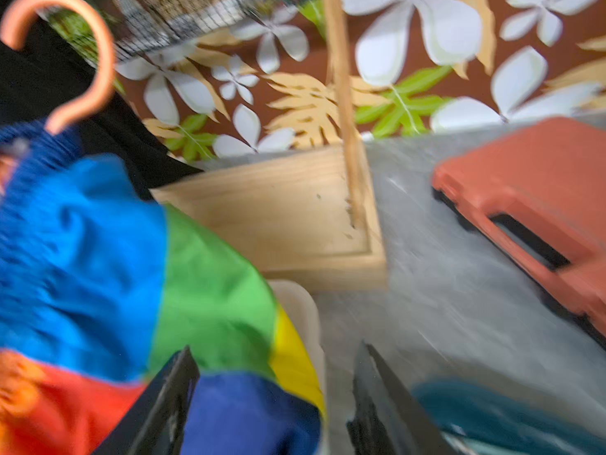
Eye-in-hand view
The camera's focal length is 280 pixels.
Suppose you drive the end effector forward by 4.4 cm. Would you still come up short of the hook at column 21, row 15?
yes
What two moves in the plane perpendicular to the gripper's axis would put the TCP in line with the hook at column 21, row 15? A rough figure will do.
It's 13 cm left and 11 cm up in the gripper's frame.
